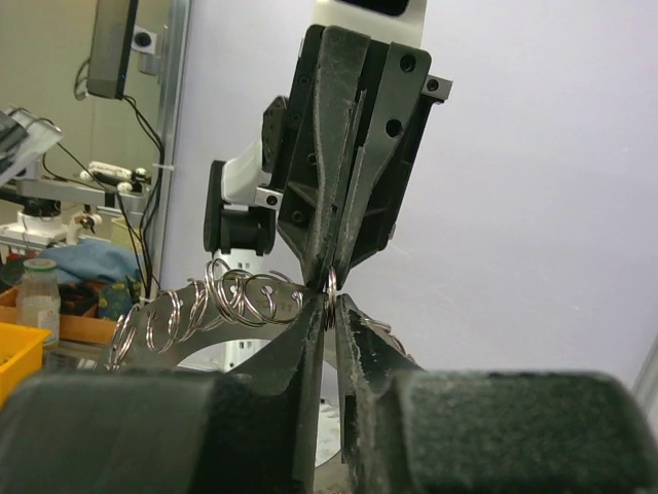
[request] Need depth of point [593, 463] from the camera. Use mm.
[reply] about 30 mm
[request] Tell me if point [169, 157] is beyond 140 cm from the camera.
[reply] no
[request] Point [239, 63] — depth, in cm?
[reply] about 69.3 cm
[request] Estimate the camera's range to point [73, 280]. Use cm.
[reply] about 88.7 cm
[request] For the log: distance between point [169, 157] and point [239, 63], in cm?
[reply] about 20.7 cm
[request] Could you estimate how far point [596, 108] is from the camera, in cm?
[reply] about 69.7 cm
